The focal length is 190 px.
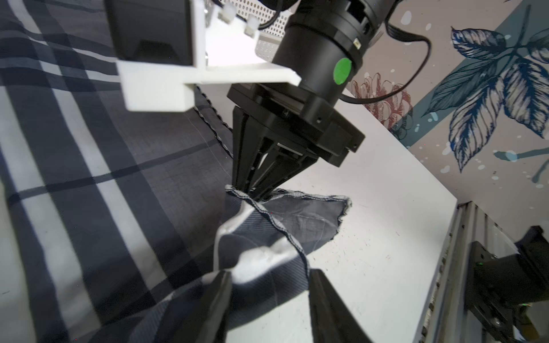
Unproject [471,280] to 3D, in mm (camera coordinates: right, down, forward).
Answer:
(346, 183, 331)

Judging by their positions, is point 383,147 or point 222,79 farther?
point 383,147

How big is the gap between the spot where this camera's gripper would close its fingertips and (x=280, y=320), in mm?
113

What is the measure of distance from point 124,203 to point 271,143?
0.487ft

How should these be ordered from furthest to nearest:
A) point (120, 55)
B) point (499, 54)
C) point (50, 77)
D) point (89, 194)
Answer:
point (499, 54) > point (50, 77) > point (89, 194) > point (120, 55)

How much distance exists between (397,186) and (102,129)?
1.713 feet

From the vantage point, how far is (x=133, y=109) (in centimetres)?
8.6

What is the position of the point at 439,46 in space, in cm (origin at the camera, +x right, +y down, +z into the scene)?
(48.3, -32.7, 55.0)

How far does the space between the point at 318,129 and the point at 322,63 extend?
38mm

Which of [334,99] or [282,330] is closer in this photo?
[334,99]

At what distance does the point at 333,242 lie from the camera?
256mm

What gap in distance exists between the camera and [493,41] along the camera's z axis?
477 millimetres

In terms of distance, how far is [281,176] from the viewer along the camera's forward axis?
0.520 feet

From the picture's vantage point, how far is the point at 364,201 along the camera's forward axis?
1.120ft

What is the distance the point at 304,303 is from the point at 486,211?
0.70 m

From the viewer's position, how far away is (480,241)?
446mm

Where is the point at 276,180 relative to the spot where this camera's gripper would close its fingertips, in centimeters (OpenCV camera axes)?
(0.4, -4.1, 6.4)

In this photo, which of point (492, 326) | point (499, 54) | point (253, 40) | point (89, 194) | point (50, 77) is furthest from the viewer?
point (499, 54)

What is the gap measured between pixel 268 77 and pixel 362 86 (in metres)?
0.76

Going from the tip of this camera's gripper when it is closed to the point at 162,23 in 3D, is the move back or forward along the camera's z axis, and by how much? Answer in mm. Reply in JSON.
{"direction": "back", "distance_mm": 18}

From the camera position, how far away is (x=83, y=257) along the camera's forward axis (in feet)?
0.47

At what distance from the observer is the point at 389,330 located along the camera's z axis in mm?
218

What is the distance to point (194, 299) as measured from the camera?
3.74 inches

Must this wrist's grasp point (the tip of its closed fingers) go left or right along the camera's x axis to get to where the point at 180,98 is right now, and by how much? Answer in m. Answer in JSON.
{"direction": "left", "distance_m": 0.044}

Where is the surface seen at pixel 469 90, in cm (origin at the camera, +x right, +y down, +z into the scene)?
(54.4, -19.8, 52.6)
